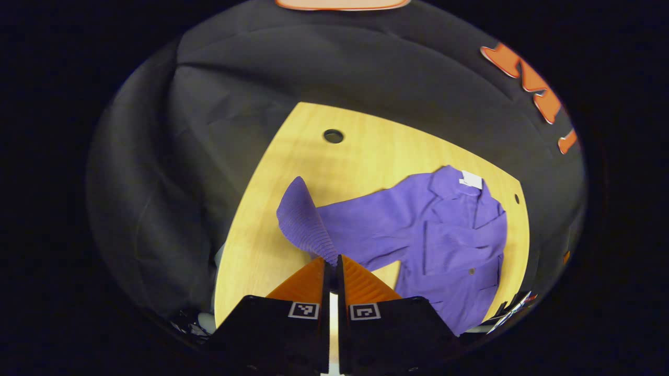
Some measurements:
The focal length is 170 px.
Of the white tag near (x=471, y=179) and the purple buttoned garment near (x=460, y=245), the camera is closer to the purple buttoned garment.
